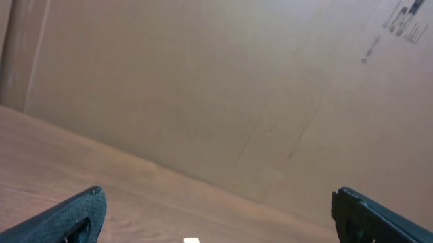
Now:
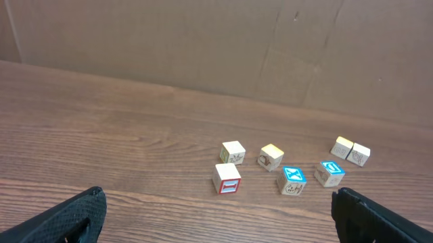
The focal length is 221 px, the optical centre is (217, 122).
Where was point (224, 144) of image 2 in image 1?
[184, 239]
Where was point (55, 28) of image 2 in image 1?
[67, 91]
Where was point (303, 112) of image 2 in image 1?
[263, 210]
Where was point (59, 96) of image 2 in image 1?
[49, 157]
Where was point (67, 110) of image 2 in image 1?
[53, 174]
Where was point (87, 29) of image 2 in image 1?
[95, 99]
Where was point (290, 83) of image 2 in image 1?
[257, 181]
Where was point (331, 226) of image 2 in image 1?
on the gripper
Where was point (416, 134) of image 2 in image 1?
out of view
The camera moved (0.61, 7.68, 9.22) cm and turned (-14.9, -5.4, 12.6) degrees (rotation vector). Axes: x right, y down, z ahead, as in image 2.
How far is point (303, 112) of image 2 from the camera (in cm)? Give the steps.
Same point in image 1: (263, 210)
Lens distortion: small
Corrected for the turn = (263, 210) rotated by (14.9, 5.4, -12.6) degrees = (293, 137)
Shift in y = 137 - 112 = 25 px
Pixels from centre = 137 - 122 = 15 px
Depth = (focal length * move down - pixels from centre * move ahead) / shift = (221 * 7.68 - 15 * 9.22) / 25 = (1697.28 - 138.3) / 25 = 1558.98 / 25 = 62.4 cm
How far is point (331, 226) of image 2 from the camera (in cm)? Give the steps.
Same point in image 1: it moves with the camera, so can't triangulate
Depth by eye ~ 8.4 cm
